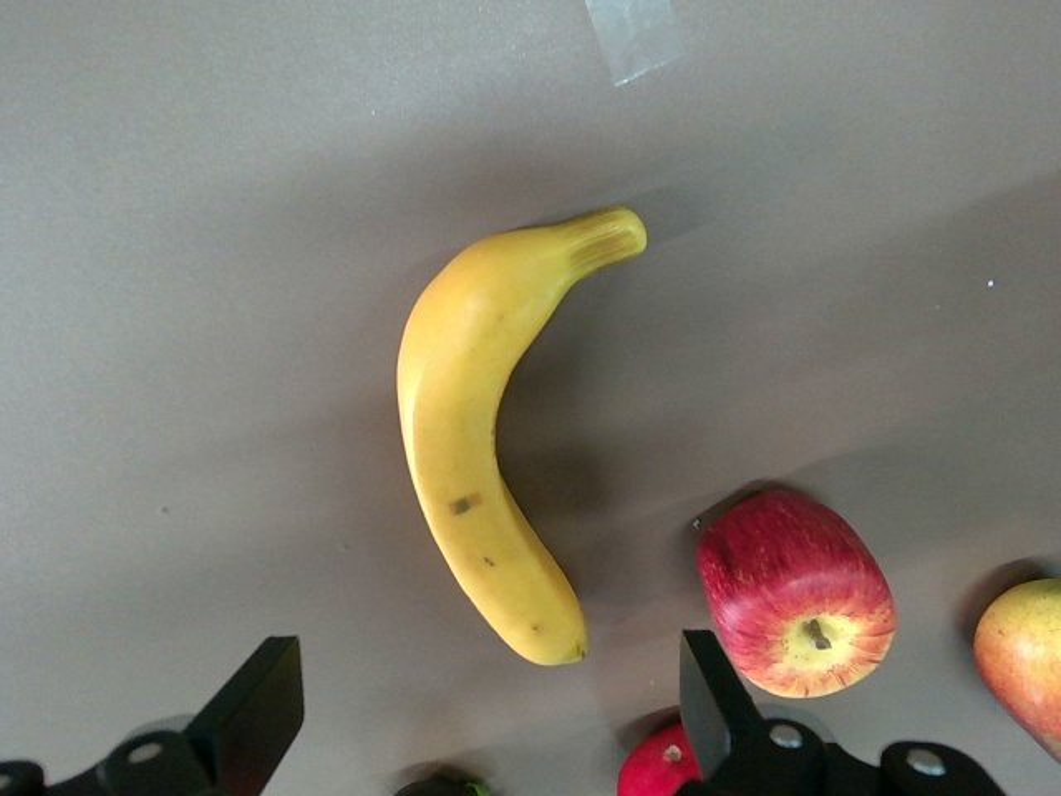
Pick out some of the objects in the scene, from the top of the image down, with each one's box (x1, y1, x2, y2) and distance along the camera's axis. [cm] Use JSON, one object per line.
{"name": "yellow banana", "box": [398, 207, 647, 665], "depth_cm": 20.1}
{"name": "red apple", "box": [698, 489, 897, 698], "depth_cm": 22.2}
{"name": "red apple", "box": [973, 579, 1061, 761], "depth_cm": 27.7}

